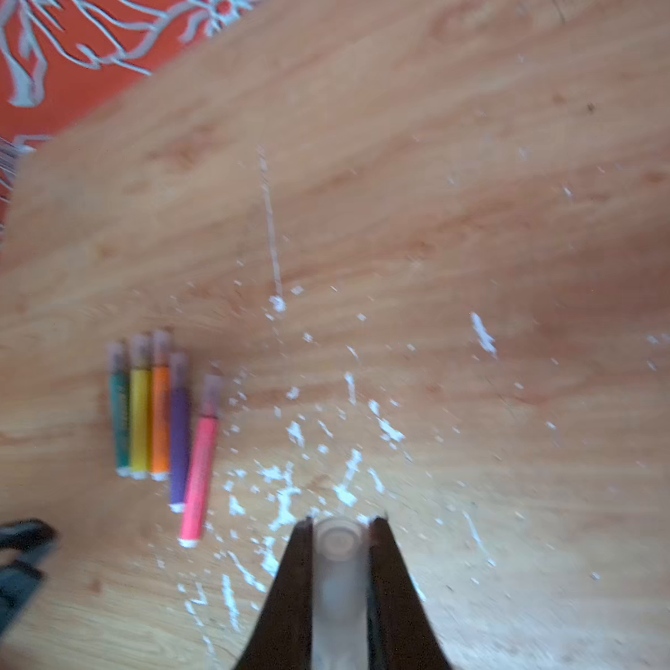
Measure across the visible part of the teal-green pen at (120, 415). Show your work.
Real span ~ 13.7 cm
Edges: (117, 341), (123, 475)
Apparent span = sqrt((123 - 117)**2 + (475 - 341)**2) = 134 px
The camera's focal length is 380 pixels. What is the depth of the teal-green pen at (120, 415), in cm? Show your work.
Depth = focal length * real span / apparent span = 380 * 13.7 / 134 = 38.9 cm
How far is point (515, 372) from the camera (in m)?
0.24
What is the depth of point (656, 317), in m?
0.21
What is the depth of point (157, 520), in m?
0.35
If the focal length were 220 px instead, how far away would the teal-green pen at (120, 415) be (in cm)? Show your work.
Depth = focal length * real span / apparent span = 220 * 13.7 / 134 = 22.5 cm
